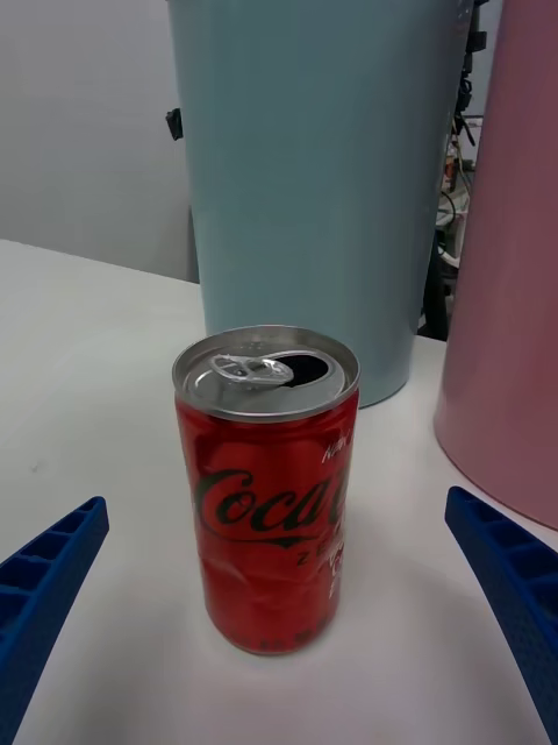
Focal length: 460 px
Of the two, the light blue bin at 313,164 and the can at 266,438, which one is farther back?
light blue bin
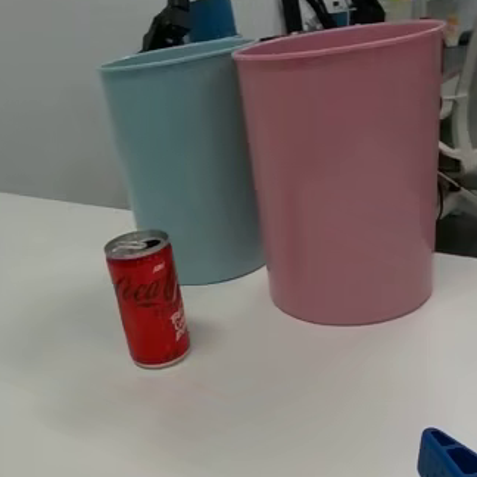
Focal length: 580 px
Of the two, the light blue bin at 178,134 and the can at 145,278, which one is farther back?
light blue bin
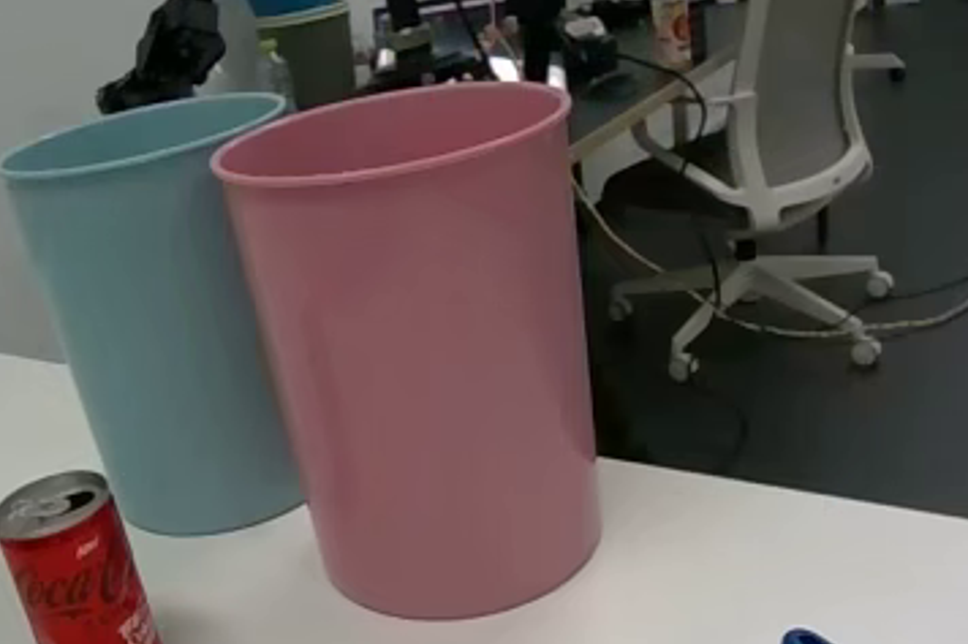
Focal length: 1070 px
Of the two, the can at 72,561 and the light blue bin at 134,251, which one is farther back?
light blue bin
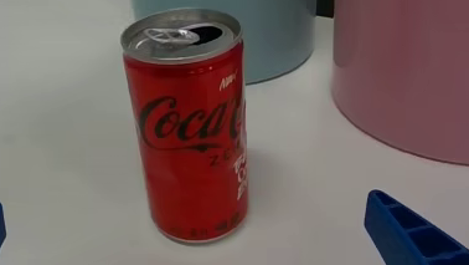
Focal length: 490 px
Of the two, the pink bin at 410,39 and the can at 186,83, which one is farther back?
pink bin
